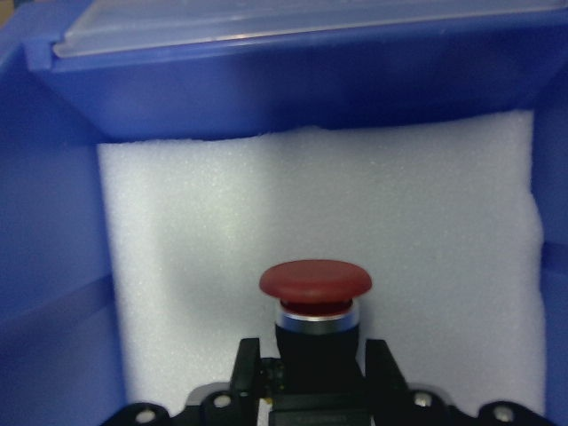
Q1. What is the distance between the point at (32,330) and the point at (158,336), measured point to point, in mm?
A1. 54 mm

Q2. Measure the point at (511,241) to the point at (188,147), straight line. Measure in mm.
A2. 134 mm

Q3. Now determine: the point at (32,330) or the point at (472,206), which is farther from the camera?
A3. The point at (472,206)

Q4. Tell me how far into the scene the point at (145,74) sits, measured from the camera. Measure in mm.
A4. 133 mm

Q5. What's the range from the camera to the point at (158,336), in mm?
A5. 171 mm

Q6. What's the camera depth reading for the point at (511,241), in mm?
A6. 163 mm

